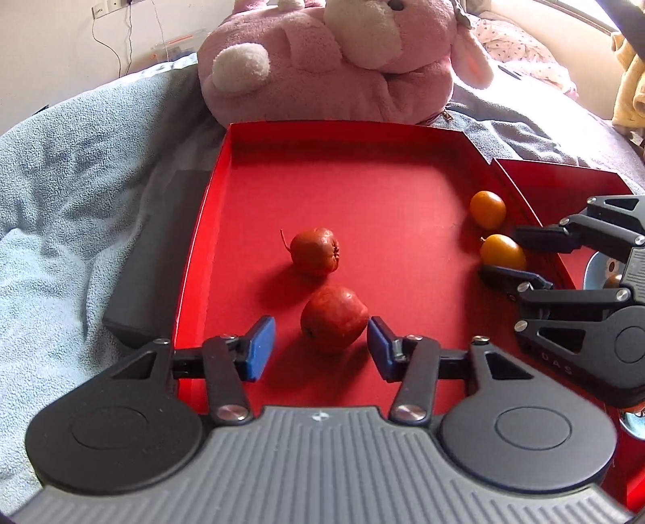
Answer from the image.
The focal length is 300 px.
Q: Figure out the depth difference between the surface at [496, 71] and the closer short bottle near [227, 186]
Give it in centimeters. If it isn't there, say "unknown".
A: unknown
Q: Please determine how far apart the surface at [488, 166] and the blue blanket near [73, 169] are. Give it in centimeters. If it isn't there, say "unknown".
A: 42.4 cm
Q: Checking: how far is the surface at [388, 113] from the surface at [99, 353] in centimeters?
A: 38.5 cm
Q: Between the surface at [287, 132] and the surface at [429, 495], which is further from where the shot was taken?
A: The surface at [287, 132]
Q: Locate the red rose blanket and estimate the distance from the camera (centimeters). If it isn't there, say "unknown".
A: unknown
